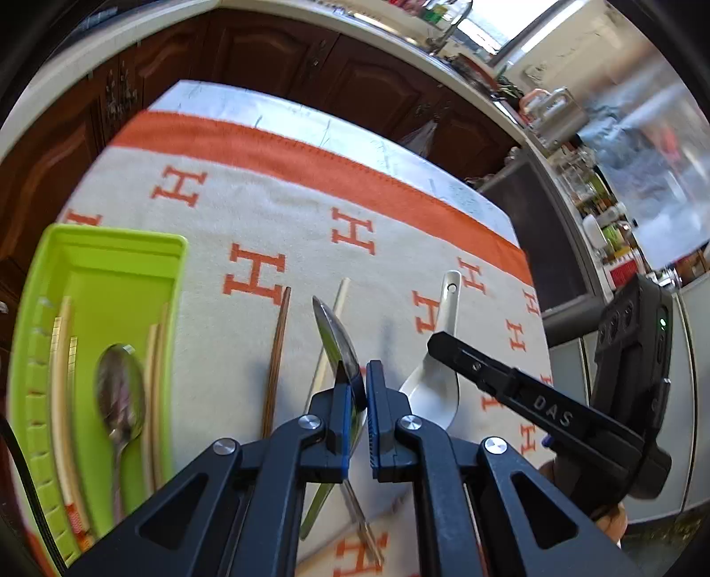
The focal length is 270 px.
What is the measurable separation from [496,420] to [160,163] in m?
0.454

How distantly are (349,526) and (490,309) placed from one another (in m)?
0.302

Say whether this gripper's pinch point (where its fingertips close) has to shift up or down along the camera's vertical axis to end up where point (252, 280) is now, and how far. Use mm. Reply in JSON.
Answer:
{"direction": "up", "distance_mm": 51}

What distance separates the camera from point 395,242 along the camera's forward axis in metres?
0.288

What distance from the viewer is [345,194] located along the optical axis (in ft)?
0.920

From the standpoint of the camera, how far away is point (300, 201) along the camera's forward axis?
24.9 cm

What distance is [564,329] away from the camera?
24.10 inches

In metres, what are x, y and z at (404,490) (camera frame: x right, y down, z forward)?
(0.044, 0.160, 0.190)

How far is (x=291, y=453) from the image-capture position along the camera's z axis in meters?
0.063

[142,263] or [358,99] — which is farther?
[358,99]

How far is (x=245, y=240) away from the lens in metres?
0.208

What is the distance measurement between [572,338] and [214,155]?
2.963 feet

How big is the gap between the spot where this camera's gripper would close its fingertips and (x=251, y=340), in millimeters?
90

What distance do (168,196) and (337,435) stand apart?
0.764 feet

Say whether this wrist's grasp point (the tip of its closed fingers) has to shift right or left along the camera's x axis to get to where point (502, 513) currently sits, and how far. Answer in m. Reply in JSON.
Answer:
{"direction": "right", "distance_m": 0.032}

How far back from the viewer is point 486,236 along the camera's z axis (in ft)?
1.329

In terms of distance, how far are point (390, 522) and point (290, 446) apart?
186mm

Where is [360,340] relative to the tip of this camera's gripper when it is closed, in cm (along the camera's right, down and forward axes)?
(0.6, -0.3, 9.4)

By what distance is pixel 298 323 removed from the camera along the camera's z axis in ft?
0.671

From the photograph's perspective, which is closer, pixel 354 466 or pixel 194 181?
pixel 354 466

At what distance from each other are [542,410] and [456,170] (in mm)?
1041

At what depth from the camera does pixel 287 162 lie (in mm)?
261

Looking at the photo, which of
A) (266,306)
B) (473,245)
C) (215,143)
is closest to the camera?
(266,306)

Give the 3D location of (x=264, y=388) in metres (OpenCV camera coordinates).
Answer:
(-0.062, 0.060, 0.175)

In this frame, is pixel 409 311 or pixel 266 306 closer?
pixel 266 306

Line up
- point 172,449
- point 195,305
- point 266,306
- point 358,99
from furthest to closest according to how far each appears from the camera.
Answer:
point 358,99
point 266,306
point 195,305
point 172,449

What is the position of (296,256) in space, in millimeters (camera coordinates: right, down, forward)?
(-48, -38, 225)
